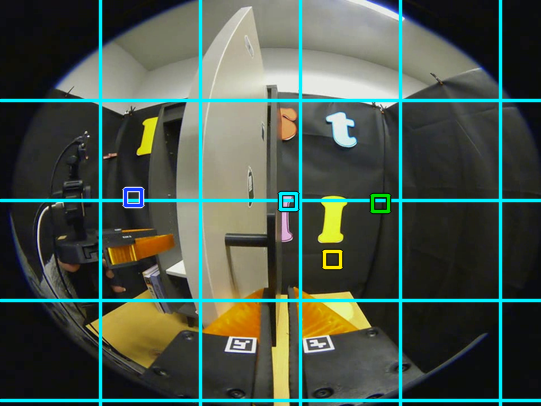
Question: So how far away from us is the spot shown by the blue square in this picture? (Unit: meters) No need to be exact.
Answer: 0.94 meters.

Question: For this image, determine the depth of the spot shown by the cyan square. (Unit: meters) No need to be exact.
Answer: 0.99 meters.

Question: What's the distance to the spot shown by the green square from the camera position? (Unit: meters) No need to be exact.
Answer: 0.98 meters.

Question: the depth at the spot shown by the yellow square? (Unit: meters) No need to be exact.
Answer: 1.01 meters.

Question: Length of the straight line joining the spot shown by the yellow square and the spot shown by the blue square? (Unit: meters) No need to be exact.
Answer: 1.36 meters.

